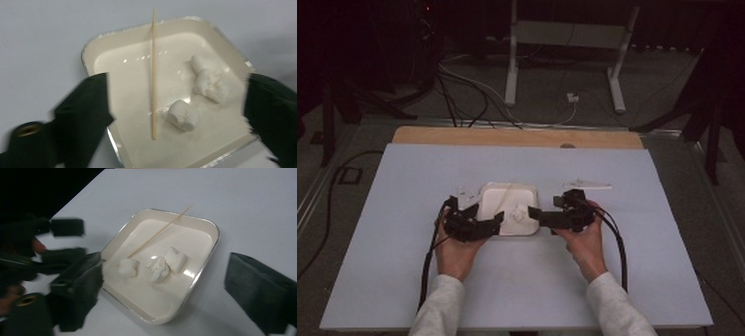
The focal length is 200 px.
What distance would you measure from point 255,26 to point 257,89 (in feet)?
0.726

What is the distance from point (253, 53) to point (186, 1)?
0.120m

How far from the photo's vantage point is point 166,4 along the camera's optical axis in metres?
0.275

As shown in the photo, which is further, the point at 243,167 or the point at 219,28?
the point at 219,28

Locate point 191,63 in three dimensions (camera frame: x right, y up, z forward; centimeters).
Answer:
(4.4, 2.1, 20.3)

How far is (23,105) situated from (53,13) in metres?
0.126

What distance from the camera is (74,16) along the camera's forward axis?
24.4 centimetres

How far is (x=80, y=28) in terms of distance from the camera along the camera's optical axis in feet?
0.760

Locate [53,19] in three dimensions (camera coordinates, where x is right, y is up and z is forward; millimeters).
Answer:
(-111, 75, 236)

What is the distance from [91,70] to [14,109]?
0.225 ft

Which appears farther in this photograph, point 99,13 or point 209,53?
point 99,13

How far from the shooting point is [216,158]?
0.471 feet

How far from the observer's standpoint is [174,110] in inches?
6.16

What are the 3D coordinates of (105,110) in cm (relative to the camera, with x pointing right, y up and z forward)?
(-1.8, -1.1, 8.5)

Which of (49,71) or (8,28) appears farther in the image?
(8,28)

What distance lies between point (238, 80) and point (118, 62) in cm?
12.5

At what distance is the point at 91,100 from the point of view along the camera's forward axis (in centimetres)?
7.3

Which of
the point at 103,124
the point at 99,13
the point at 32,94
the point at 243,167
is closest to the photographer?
the point at 103,124

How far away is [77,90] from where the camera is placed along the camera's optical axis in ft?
0.253

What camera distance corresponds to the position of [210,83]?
182 mm

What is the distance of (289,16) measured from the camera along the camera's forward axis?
28.9 centimetres

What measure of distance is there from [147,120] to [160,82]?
1.66 inches

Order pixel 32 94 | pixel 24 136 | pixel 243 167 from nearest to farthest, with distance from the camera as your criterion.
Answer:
pixel 24 136 → pixel 243 167 → pixel 32 94
